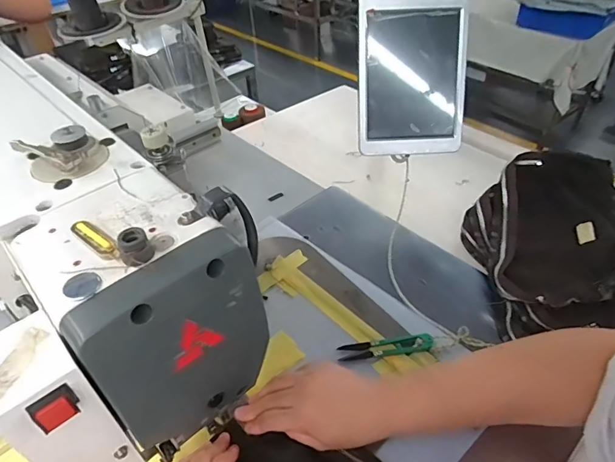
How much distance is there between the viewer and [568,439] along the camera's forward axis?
432 millimetres

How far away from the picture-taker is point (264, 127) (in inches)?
35.74

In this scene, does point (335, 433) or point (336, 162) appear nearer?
point (335, 433)

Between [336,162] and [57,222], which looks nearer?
[57,222]

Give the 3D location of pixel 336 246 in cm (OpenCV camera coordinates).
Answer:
(4.0, 2.2, 61.8)

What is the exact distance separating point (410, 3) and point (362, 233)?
1.034ft

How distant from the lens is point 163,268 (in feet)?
0.84

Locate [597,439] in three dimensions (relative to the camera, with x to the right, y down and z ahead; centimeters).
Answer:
(23.3, 16.7, 35.6)

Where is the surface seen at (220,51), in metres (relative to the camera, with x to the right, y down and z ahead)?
(-0.330, -0.679, 1.676)

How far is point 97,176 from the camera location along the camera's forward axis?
1.065 ft

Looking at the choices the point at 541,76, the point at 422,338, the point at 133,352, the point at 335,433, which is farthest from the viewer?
the point at 541,76

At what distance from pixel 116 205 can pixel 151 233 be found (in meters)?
0.04

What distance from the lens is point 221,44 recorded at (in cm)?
174.8

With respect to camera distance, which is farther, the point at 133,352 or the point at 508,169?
the point at 508,169

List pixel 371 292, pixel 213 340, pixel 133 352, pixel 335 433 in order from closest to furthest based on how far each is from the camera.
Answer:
pixel 133 352 < pixel 213 340 < pixel 335 433 < pixel 371 292

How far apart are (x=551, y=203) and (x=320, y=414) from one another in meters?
0.44

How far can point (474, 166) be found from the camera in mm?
764

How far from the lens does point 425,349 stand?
49.3 centimetres

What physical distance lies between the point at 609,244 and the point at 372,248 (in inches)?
11.09

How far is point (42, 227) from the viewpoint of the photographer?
0.939 ft

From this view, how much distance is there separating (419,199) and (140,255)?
1.831 feet

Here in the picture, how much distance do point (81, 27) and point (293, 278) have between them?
659 millimetres

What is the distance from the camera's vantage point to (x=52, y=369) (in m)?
0.22
